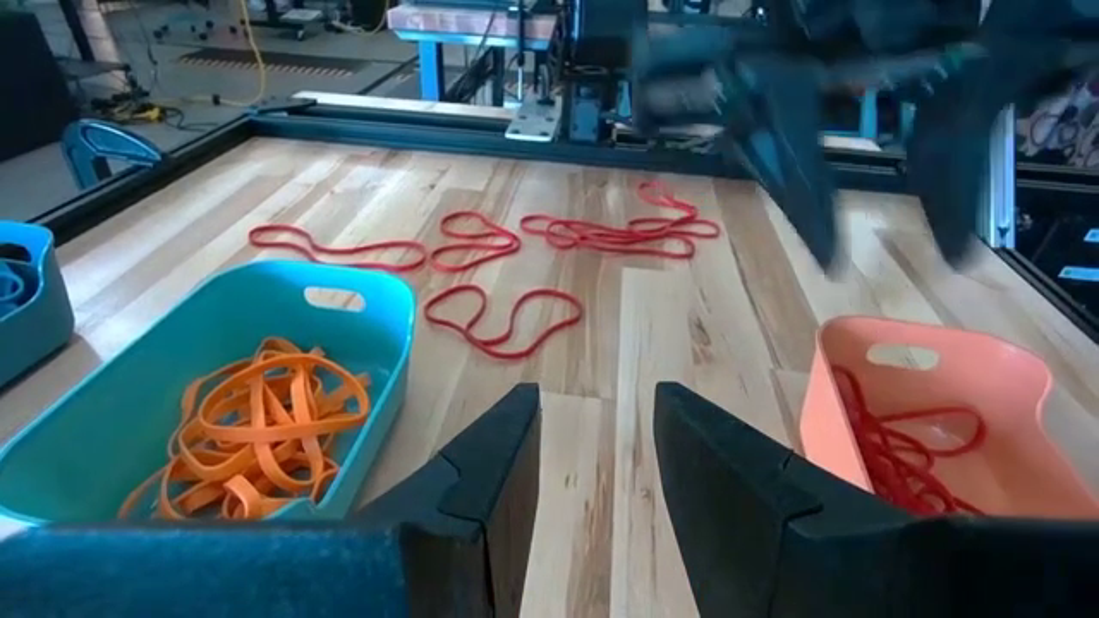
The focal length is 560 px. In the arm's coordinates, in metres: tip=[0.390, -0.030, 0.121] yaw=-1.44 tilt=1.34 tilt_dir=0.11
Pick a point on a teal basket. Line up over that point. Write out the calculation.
Teal basket: pixel (36, 318)
Spot straight below the gripper: below the image
Error right in the image ~ -0.273 m
Error up in the image ~ 0.158 m
Image right, in the arm's axes = (cos(yaw), sin(yaw)) = (cos(-1.44), sin(-1.44)) = (0.130, -0.991)
Image up, in the arm's axes = (-sin(yaw), cos(yaw)) = (0.991, 0.130)
Move = error right * image right + error up * image up = -0.273 * (0.130, -0.991) + 0.158 * (0.991, 0.130) = (0.121, 0.291) m
Target = tip + move = (0.390, -0.030) + (0.121, 0.291) = (0.511, 0.261) m
Length of the move = sqrt(0.121**2 + 0.291**2) = 0.315 m
Lined up already (within 0.02 m)? 0.315 >= 0.02, so no
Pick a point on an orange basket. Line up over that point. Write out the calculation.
Orange basket: pixel (1013, 478)
Spot straight below the gripper: below the image
Error right in the image ~ 0.203 m
Error up in the image ~ 0.086 m
Image right, in the arm's axes = (cos(yaw), sin(yaw)) = (cos(-1.44), sin(-1.44)) = (0.130, -0.991)
Image up, in the arm's axes = (-sin(yaw), cos(yaw)) = (0.991, 0.130)
Move = error right * image right + error up * image up = 0.203 * (0.130, -0.991) + 0.086 * (0.991, 0.130) = (0.112, -0.190) m
Target = tip + move = (0.390, -0.030) + (0.112, -0.190) = (0.502, -0.220) m
Length of the move = sqrt(0.112**2 + (-0.190)**2) = 0.221 m
Lined up already (within 0.02 m)? 0.221 >= 0.02, so no
